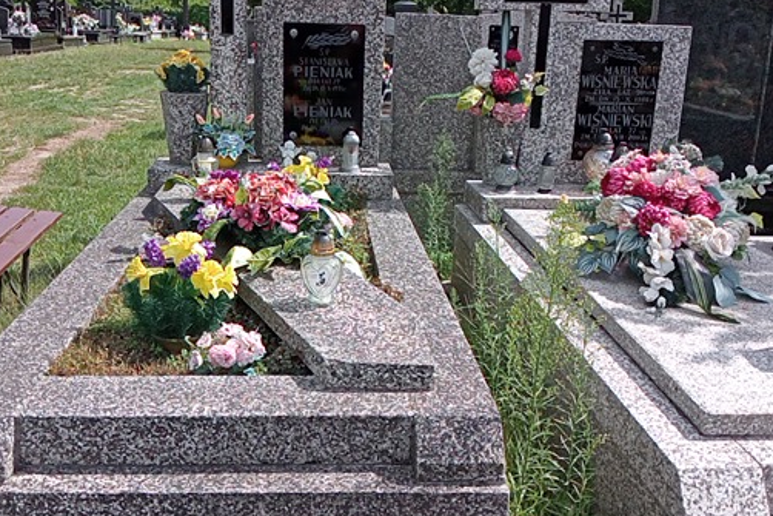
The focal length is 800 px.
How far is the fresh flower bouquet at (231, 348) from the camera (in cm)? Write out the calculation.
Edge pixels: (188, 351), (266, 351)
Real size ≈ 18.5 cm
Size in the image = 266 − 188 = 78 px
Depth = focal length × real size ÷ size in the image = 800 × 18.5 ÷ 78 = 189.7 cm
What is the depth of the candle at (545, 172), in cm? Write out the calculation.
Edge pixels: (550, 151), (544, 194)
Real size ≈ 18.6 cm
Size in the image = √((550 − 544)² + (194 − 151)²) = 43 px
Depth = focal length × real size ÷ size in the image = 800 × 18.6 ÷ 43 = 346.0 cm
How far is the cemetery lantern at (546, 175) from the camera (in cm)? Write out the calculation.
Edge pixels: (550, 151), (544, 194)
Real size ≈ 18.6 cm
Size in the image = √((550 − 544)² + (194 − 151)²) = 43 px
Depth = focal length × real size ÷ size in the image = 800 × 18.6 ÷ 43 = 346.0 cm
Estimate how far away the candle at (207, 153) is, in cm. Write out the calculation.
Edge pixels: (199, 136), (207, 176)
Real size ≈ 17.3 cm
Size in the image = √((207 − 199)² + (176 − 136)²) = 41 px
Depth = focal length × real size ÷ size in the image = 800 × 17.3 ÷ 41 = 337.6 cm
